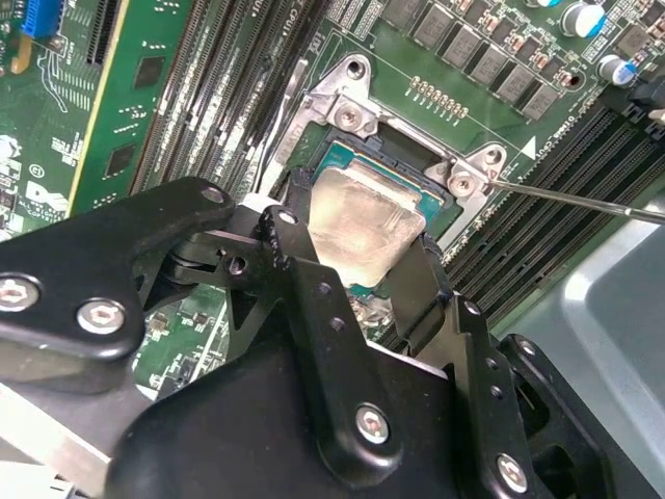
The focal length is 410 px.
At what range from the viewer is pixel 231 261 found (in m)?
0.103

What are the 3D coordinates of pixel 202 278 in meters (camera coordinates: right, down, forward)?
(-0.031, 0.007, 0.100)

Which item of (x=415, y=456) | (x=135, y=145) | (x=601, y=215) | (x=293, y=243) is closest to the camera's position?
(x=415, y=456)

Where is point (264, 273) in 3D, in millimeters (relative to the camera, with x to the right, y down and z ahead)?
(-17, 7, 104)

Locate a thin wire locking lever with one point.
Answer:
[582,201]

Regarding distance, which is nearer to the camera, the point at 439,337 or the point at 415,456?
the point at 415,456

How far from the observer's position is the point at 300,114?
5.31 inches

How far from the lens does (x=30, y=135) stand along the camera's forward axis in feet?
0.463

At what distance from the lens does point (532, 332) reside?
176 mm

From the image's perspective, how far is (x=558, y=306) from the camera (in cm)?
17.0

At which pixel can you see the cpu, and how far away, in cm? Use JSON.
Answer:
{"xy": [363, 218], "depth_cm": 14.4}

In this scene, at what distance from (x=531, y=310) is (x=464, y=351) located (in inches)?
4.03

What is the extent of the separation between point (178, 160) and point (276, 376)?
0.329 feet

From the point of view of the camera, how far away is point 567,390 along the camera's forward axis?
102mm

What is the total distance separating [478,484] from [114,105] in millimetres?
118

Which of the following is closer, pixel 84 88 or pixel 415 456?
pixel 415 456

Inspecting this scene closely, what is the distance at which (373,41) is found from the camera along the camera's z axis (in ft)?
0.402

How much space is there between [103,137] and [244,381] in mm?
84

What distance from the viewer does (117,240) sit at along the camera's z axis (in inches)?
2.94
